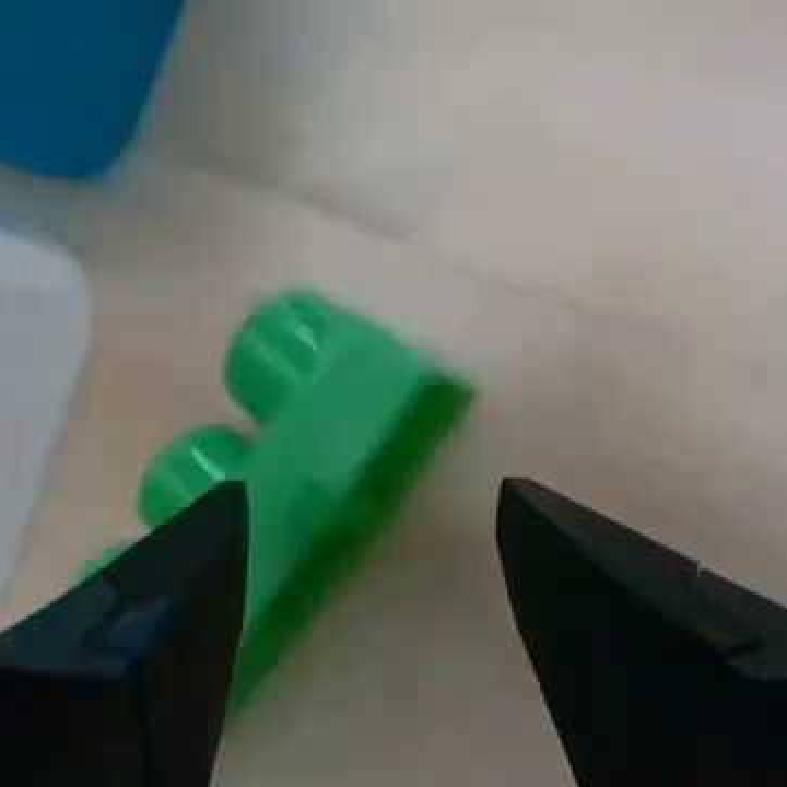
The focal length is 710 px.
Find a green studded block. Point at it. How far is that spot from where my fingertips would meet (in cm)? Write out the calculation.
Where the fingertips would meet: pixel (381, 515), depth ≈ 10.9 cm
Green studded block: pixel (313, 473), depth ≈ 12.1 cm
Ahead = object depth - fingertip depth = 12.1 - 10.9 = 1.2 cm
Right of the fingertips ≈ -1.0 cm
Down from the fingertips ≈ -0.5 cm
Distance = sqrt(ahead^2 + right^2 + down^2) = sqrt(1.2^2 + (-1.0)^2 + (-0.5)^2) = 1.6 cm
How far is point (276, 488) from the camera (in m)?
0.12
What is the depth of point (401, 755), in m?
0.14
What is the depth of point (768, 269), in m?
0.12
